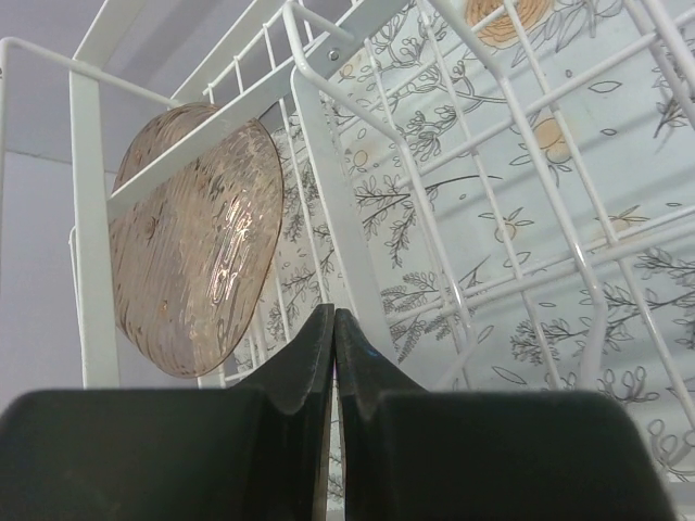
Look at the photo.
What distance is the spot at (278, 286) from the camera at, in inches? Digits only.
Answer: 10.4
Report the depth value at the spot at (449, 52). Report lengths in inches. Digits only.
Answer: 7.9
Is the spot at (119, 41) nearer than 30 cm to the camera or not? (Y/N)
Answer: Y
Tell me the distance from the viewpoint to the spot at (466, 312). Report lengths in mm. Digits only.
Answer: 185
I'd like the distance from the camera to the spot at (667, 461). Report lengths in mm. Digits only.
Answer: 137
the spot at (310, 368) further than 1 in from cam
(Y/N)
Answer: Y
